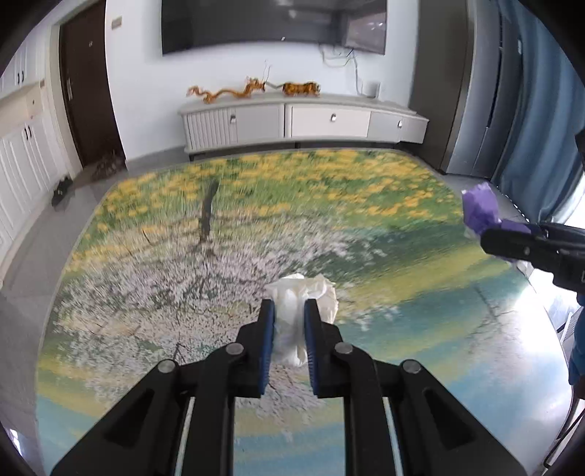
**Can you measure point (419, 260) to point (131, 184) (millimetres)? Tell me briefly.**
Close to 435 millimetres.

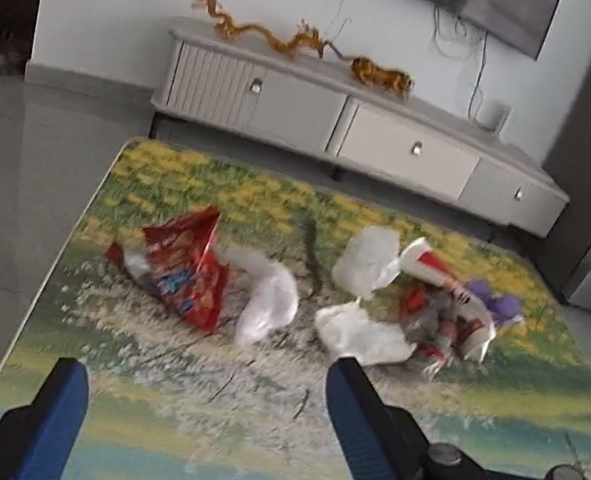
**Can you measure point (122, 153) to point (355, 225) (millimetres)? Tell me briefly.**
Close to 269 millimetres.

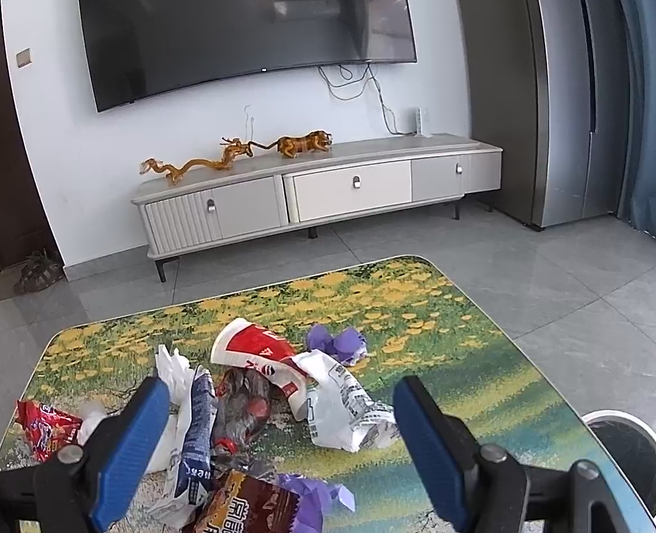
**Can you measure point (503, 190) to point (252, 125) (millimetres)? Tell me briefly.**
Close to 1352 millimetres.

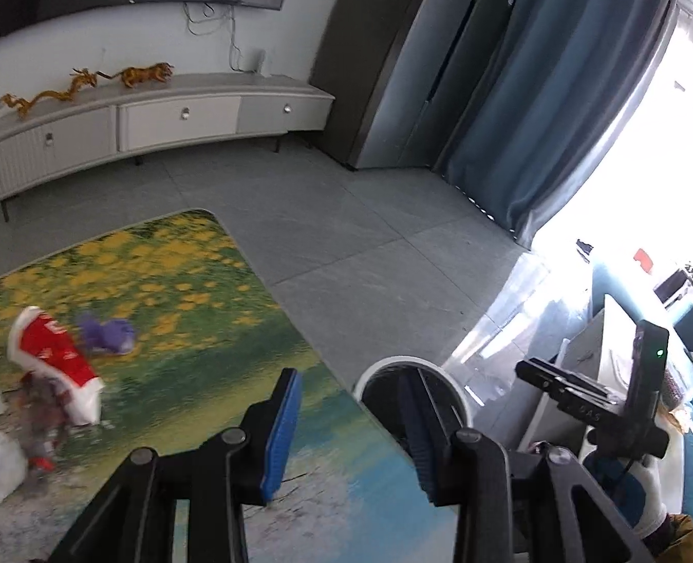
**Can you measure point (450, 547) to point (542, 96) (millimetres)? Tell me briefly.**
Close to 2115 millimetres.

